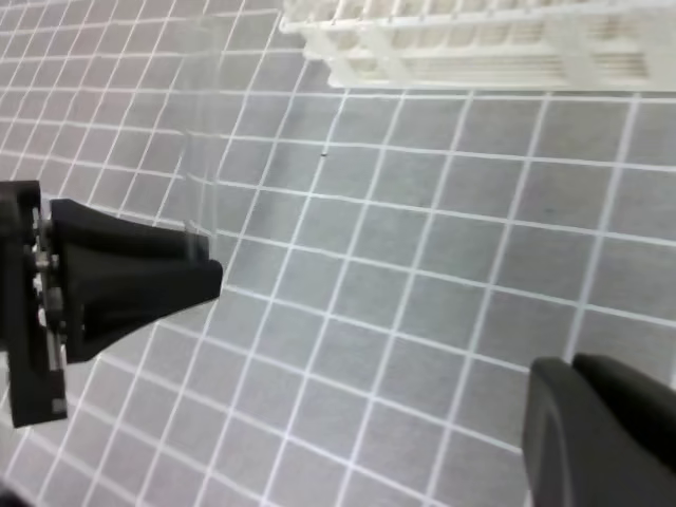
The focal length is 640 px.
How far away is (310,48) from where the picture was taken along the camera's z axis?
42.4cm

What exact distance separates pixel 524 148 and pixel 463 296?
92mm

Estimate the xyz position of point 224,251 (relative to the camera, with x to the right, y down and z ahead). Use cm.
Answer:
(-7.3, -1.4, 45.8)

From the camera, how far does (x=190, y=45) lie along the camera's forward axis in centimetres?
56.6

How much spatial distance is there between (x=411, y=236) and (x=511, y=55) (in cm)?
11.3

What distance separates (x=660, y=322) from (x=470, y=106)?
17.0 cm

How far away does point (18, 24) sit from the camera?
75.8cm

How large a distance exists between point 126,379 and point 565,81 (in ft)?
1.139

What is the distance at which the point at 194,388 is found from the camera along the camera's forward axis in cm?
42.8

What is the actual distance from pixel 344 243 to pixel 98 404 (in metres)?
0.219

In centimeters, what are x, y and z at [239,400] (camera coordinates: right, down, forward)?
(-5.5, 8.2, 40.6)

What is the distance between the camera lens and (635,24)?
29.6 centimetres

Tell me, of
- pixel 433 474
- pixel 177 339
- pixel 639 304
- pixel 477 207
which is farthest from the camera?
pixel 177 339

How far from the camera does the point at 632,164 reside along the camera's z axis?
1.084 feet

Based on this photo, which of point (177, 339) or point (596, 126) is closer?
point (596, 126)

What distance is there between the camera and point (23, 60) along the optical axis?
28.24 inches

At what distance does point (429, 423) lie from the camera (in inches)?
13.30

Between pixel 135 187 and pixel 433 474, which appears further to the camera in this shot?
pixel 135 187

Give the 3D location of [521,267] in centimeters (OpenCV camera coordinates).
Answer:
(10.3, -0.2, 34.1)

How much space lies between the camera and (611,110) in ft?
1.136

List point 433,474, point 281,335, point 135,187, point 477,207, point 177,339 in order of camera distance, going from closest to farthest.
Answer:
point 433,474 < point 477,207 < point 281,335 < point 177,339 < point 135,187

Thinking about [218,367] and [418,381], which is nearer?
[418,381]

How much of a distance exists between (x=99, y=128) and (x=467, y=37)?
0.366 metres
